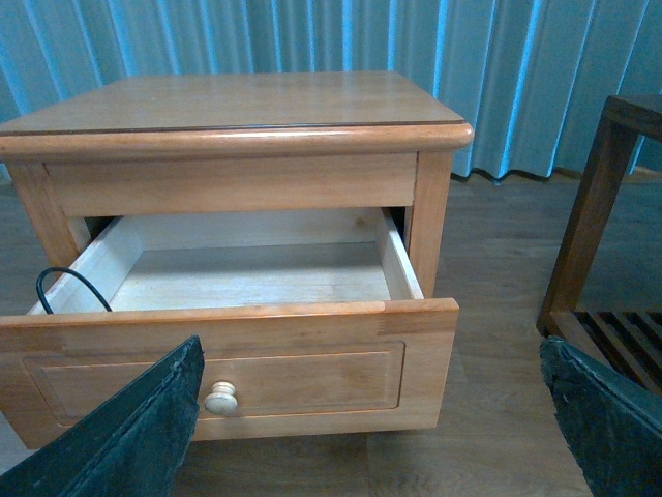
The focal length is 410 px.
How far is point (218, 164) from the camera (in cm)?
41.0
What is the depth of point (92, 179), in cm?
41.3
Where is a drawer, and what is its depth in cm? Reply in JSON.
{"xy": [306, 310], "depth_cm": 30.2}
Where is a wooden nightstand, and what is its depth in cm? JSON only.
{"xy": [253, 242], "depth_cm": 58.5}
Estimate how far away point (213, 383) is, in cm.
33.2
